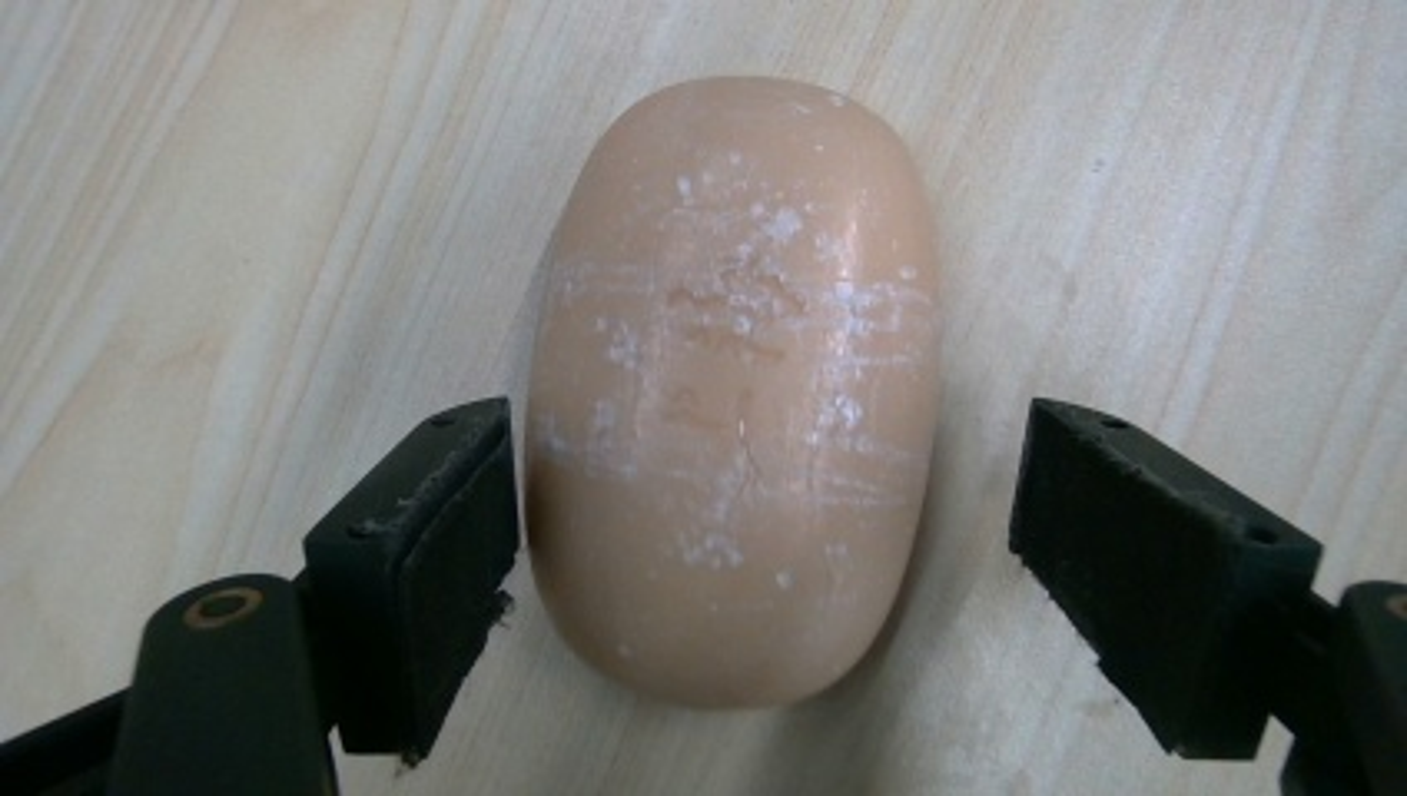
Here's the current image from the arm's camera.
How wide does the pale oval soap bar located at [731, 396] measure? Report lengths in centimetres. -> ~5.5cm
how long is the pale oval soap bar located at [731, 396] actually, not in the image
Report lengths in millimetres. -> ~88mm
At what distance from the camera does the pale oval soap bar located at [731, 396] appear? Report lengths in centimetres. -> ~9.4cm
